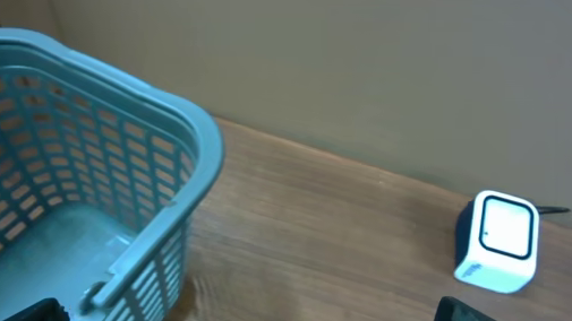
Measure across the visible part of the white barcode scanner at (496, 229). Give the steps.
Physical size ≈ 14.3 cm
Edges: (492, 291), (499, 193)
Size in pixels = √((499 - 492)² + (291 - 193)²) = 98 px
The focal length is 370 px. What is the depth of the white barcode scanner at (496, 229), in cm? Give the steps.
Depth = focal length × physical size / size in pixels = 370 × 14.3 / 98 = 54.0 cm
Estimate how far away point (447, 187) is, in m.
0.669
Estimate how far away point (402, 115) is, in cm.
59.2
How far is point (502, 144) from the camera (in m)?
0.569
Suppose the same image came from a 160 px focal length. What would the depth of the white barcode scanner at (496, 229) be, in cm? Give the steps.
Depth = focal length × physical size / size in pixels = 160 × 14.3 / 98 = 23.3 cm
